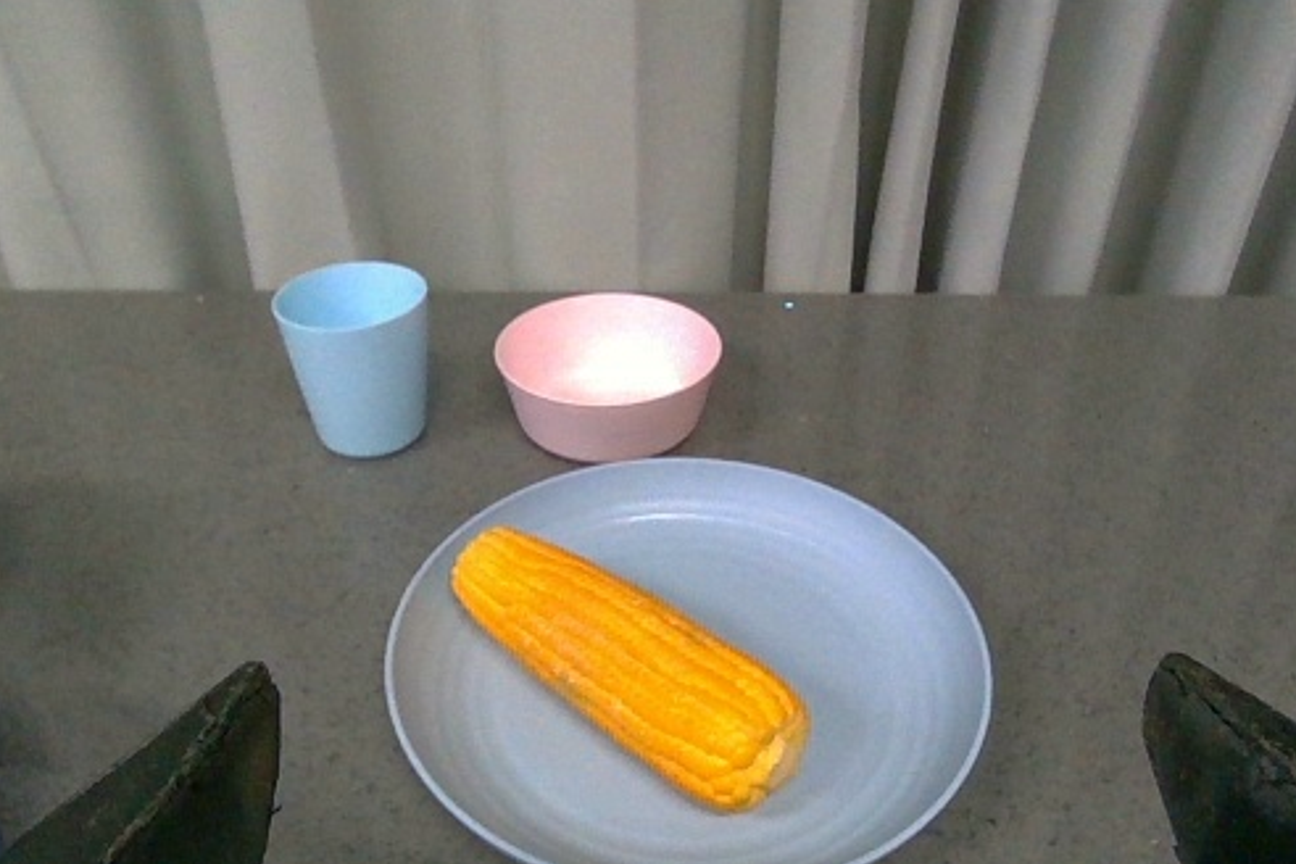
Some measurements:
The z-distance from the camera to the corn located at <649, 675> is 36.3 centimetres.
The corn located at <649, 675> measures 4.8 centimetres across.
